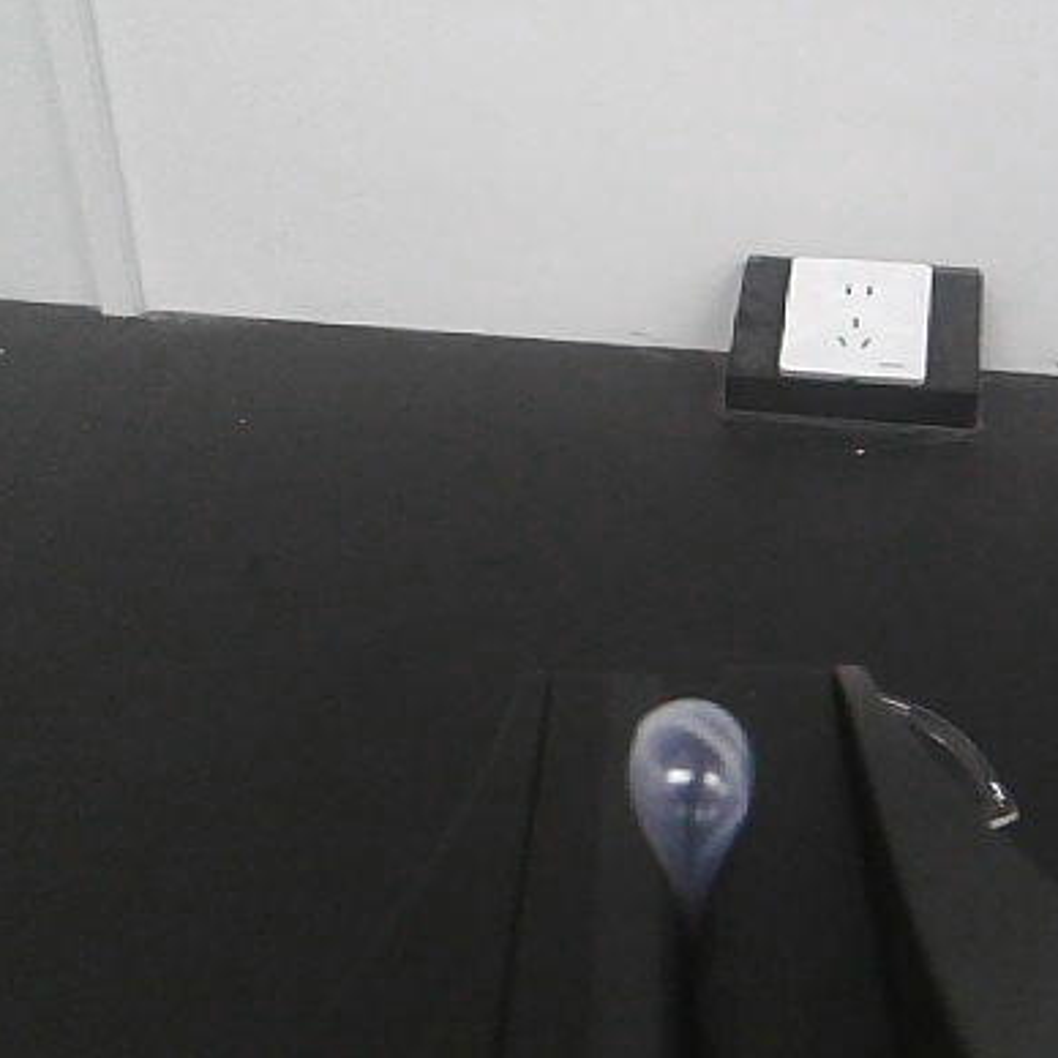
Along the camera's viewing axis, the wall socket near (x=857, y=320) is 802mm out.
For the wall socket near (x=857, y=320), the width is 84mm.
